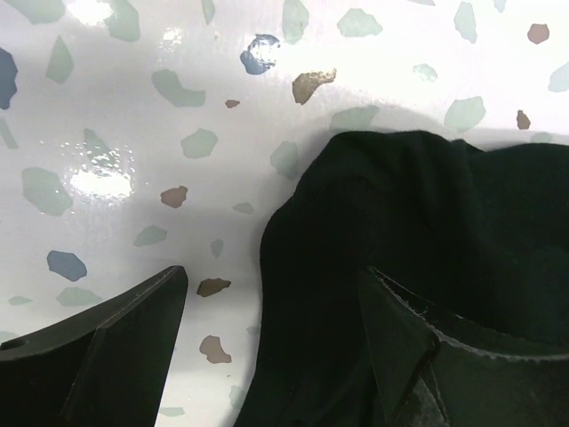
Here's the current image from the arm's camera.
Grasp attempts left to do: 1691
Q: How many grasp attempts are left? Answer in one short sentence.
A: There are 1691 grasp attempts left.
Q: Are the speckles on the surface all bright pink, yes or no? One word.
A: No
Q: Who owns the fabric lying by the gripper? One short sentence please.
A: The photo can't tell me who owns it.
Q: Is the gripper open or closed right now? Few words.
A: It's open.
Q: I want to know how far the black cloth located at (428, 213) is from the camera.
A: 155 mm
